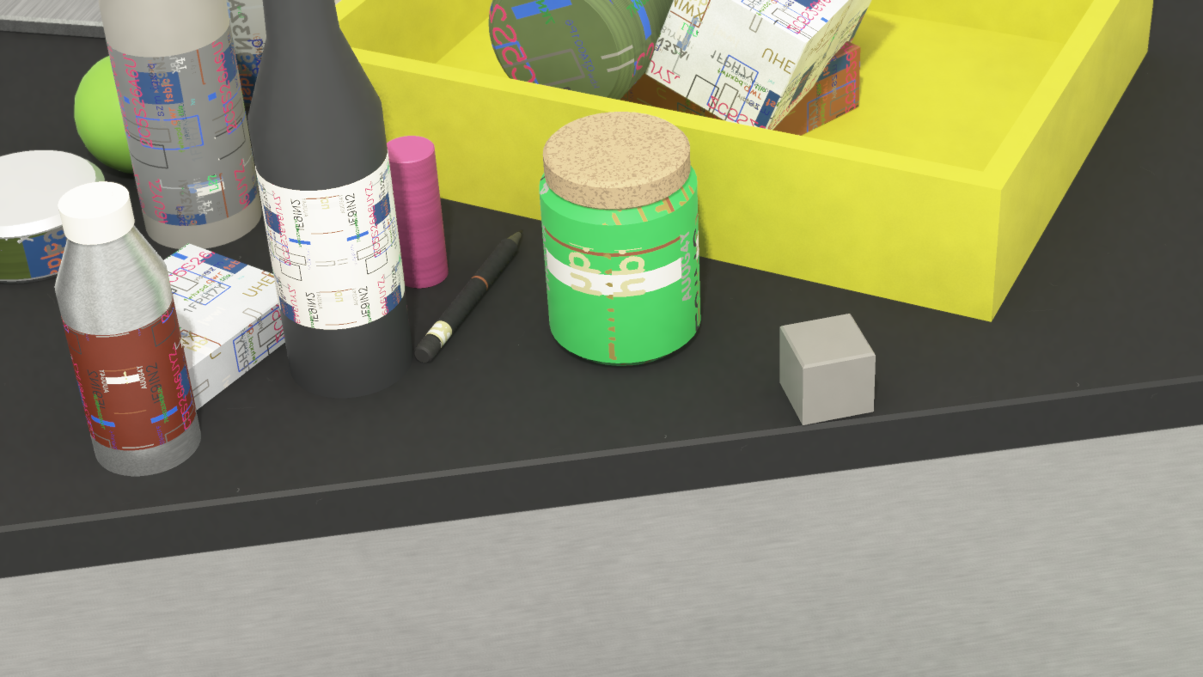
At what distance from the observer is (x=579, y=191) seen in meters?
0.932

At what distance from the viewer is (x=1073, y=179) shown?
1105mm

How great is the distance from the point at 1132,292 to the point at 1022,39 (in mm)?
265

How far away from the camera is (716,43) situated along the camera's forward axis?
1.065 m

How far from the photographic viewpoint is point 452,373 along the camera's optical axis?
0.989 metres

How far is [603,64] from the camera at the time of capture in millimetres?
1064

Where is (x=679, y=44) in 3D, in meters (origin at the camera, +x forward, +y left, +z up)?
(1.076, -0.041, 0.154)

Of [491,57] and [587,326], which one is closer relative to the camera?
[587,326]

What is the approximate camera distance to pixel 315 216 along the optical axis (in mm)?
918

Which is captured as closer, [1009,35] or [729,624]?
[1009,35]

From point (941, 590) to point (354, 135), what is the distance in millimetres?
1115

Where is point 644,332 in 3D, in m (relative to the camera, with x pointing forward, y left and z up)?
(0.970, -0.020, 0.003)

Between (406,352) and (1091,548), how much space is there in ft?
3.613

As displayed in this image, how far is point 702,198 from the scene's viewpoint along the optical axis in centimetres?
104.0

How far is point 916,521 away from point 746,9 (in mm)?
1005

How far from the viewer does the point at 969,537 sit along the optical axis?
1942 millimetres
